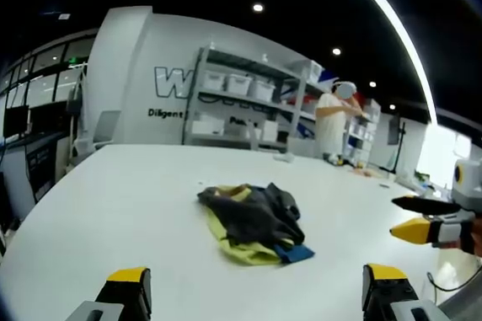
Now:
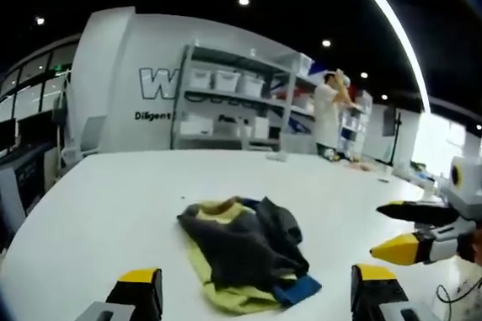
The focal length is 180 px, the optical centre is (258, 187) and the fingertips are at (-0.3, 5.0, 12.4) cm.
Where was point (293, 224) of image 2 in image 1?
[293, 203]
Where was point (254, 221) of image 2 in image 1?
[263, 197]
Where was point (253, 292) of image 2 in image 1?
[259, 248]
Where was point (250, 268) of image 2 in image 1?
[257, 229]
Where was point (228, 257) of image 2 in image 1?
[240, 221]
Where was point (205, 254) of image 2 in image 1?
[221, 220]
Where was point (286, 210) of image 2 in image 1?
[288, 193]
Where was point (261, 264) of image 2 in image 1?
[266, 226]
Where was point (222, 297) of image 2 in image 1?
[234, 251]
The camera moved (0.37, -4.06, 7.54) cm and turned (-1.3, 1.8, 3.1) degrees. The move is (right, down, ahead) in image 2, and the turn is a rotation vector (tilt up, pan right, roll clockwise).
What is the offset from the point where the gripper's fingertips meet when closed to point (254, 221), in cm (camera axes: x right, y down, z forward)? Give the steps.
In image 1: (263, 197)
Lens distortion: small
Without the rotation = (263, 197) rotated by (1.3, -1.8, -3.1) degrees = (258, 193)
Parallax in y = 193 - 221 = -28 px
Pixels from centre = 193 - 187 = 6 px
Depth = (focal length * move down - pixels from centre * move ahead) / parallax = (180 * (-4.06) - 6 * 7.54) / (-28) = (-730.8 - 45.24) / (-28) = -776.04 / (-28) = 27.7 cm
Right of the camera = (x - centre x) * depth / focal length = (254 - 258) * 27.7 / 180 = -0.6 cm
Down from the camera = (y - centre y) * depth / focal length = (221 - 187) * 27.7 / 180 = 5.2 cm
From the fingertips = (right, down, depth) - fingertips = (-0.6, 5.2, 27.7) - (-0.3, 5.0, 12.4) = (-0.3, 0.2, 15.3) cm
Between the fingers? no
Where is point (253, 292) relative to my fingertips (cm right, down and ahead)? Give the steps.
In image 1: (259, 248)
Lens distortion: too large to triangulate
Estimated depth: about 18.9 cm
Right of the camera: about -0.6 cm
Down from the camera: about 12.6 cm
From the fingertips = (right, down, depth) - fingertips = (-0.6, 12.6, 18.9) - (-0.3, 5.0, 12.4) = (-0.3, 7.6, 6.5) cm
Between the fingers? no
